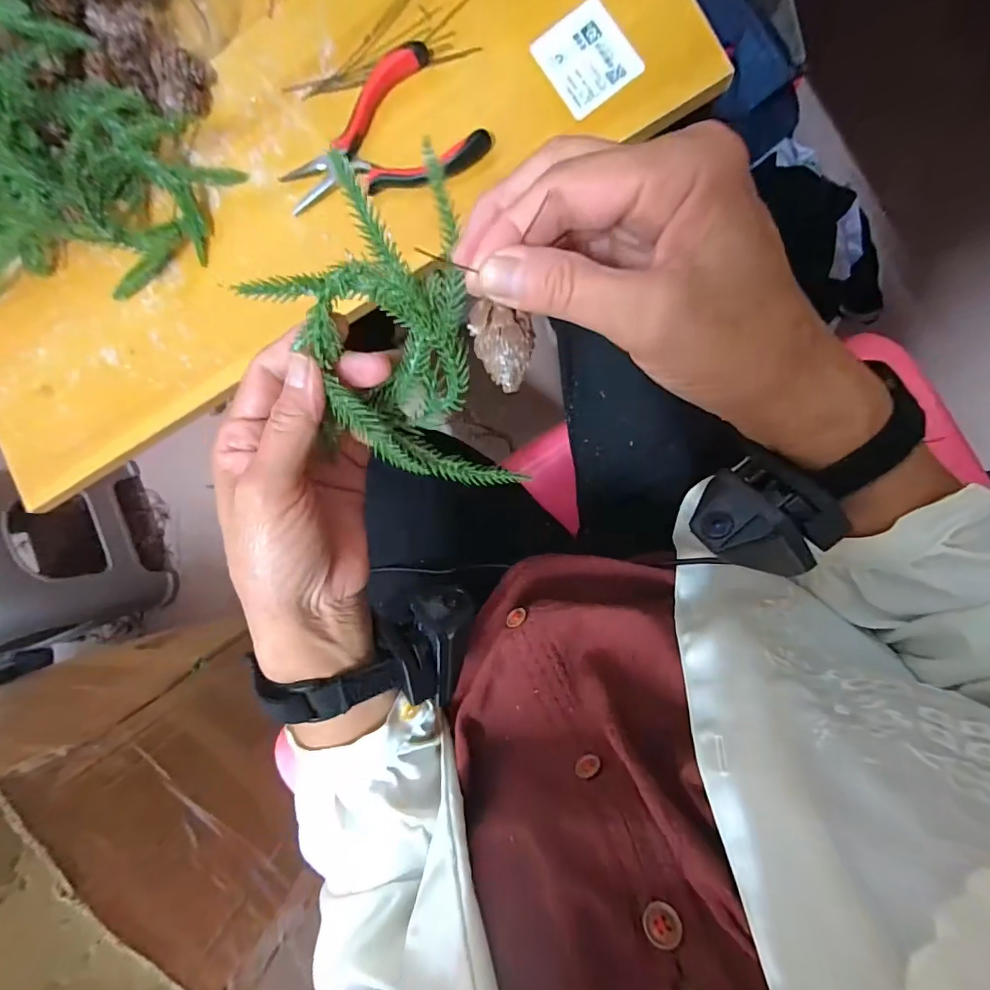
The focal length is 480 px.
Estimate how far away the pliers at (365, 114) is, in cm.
32.3
